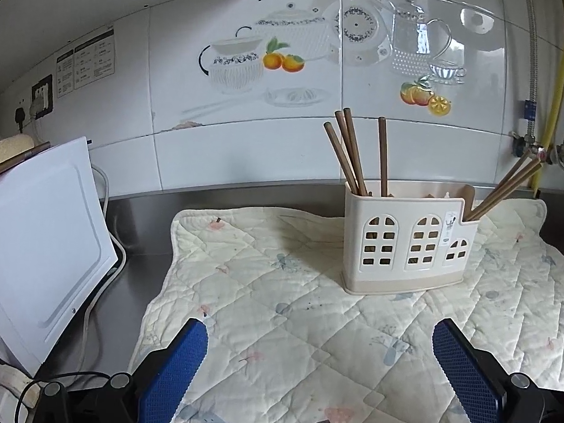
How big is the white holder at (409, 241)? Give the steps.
Real size ≈ 15.7 cm
Edges: (410, 291), (411, 181)
Size in pixels = √((411 − 410)² + (291 − 181)²) = 110 px
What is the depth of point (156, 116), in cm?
39.0
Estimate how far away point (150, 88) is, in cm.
36.3
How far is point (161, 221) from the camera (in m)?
0.47
